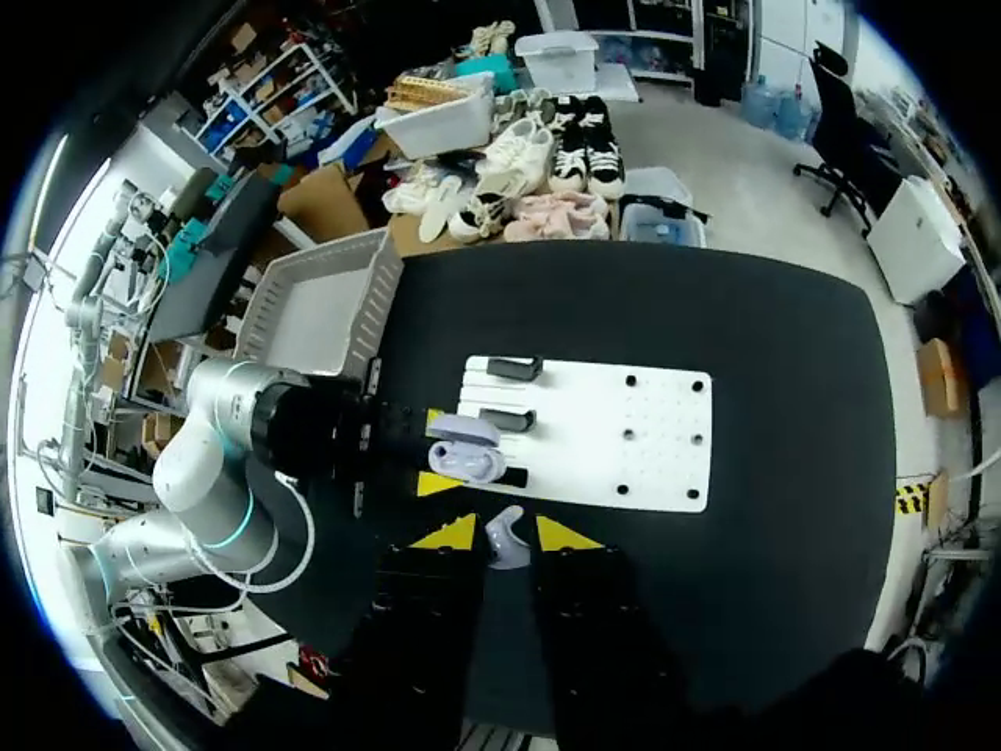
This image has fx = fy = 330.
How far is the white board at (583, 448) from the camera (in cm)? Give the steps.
Actual size ≈ 15.9 cm
Edges: (579, 503), (590, 363)
Size in pixels = √((590 - 579)² + (503 - 363)²) = 140 px
Distance = focal length × actual size / size in pixels = 330 × 15.9 / 140 = 37.5 cm
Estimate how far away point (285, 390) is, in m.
0.193
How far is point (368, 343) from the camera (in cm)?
43.9
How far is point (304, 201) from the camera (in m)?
1.152
